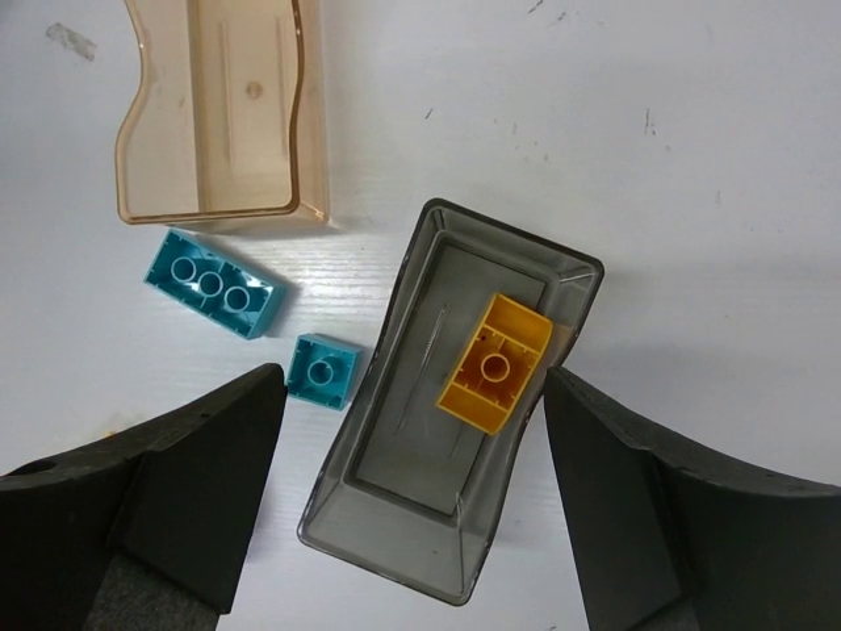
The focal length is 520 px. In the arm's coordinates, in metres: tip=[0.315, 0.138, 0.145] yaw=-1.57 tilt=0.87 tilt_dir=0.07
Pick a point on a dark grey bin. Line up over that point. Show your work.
Dark grey bin: pixel (394, 526)
Where the gripper would land: (441, 346)
Gap right in the picture ≈ -0.021 m
Gap up in the picture ≈ -0.090 m
Picture right, in the arm's axes = (cos(yaw), sin(yaw)) = (cos(-1.57), sin(-1.57)) = (0.001, -1.000)
Picture up, in the arm's axes = (-sin(yaw), cos(yaw)) = (1.000, 0.001)
Move = gap right × picture right + gap up × picture up = -0.021 × (0.001, -1.000) + (-0.090) × (1.000, 0.001) = (-0.090, 0.021) m
Goal = tip + move = (0.315, 0.138) + (-0.090, 0.021) = (0.225, 0.159) m
Distance to move = √((-0.090)² + 0.021²) = 0.092 m
Already lined up (within 0.02 m)? 0.092 ≥ 0.02, so no
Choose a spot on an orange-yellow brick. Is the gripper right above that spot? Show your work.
Orange-yellow brick: pixel (497, 364)
Where the gripper would land: (441, 346)
Gap right in the picture ≈ 0.029 m
Gap up in the picture ≈ -0.006 m
Picture right, in the arm's axes = (cos(yaw), sin(yaw)) = (cos(-1.57), sin(-1.57)) = (0.001, -1.000)
Picture up, in the arm's axes = (-sin(yaw), cos(yaw)) = (1.000, 0.001)
Move = gap right × picture right + gap up × picture up = 0.029 × (0.001, -1.000) + (-0.006) × (1.000, 0.001) = (-0.006, -0.029) m
Goal = tip + move = (0.315, 0.138) + (-0.006, -0.029) = (0.309, 0.109) m
Distance to move = √((-0.006)² + (-0.029)²) = 0.030 m
Lined up (within 0.02 m)? 0.030 ≥ 0.02, so no
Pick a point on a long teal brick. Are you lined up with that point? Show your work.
Long teal brick: pixel (213, 283)
Where the gripper would land: (441, 346)
Gap right in the picture ≈ -0.118 m
Gap up in the picture ≈ 0.033 m
Picture right, in the arm's axes = (cos(yaw), sin(yaw)) = (cos(-1.57), sin(-1.57)) = (0.001, -1.000)
Picture up, in the arm's axes = (-sin(yaw), cos(yaw)) = (1.000, 0.001)
Move = gap right × picture right + gap up × picture up = -0.118 × (0.001, -1.000) + 0.033 × (1.000, 0.001) = (0.033, 0.118) m
Goal = tip + move = (0.315, 0.138) + (0.033, 0.118) = (0.348, 0.256) m
Distance to move = √(0.033² + 0.118²) = 0.123 m
Lined up (within 0.02 m)? 0.123 ≥ 0.02, so no
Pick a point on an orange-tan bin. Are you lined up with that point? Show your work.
Orange-tan bin: pixel (224, 118)
Where the gripper would land: (441, 346)
Gap right in the picture ≈ -0.119 m
Gap up in the picture ≈ 0.124 m
Picture right, in the arm's axes = (cos(yaw), sin(yaw)) = (cos(-1.57), sin(-1.57)) = (0.001, -1.000)
Picture up, in the arm's axes = (-sin(yaw), cos(yaw)) = (1.000, 0.001)
Move = gap right × picture right + gap up × picture up = -0.119 × (0.001, -1.000) + 0.124 × (1.000, 0.001) = (0.124, 0.119) m
Goal = tip + move = (0.315, 0.138) + (0.124, 0.119) = (0.439, 0.257) m
Distance to move = √(0.124² + 0.119²) = 0.172 m
Lined up (within 0.02 m)? 0.172 ≥ 0.02, so no
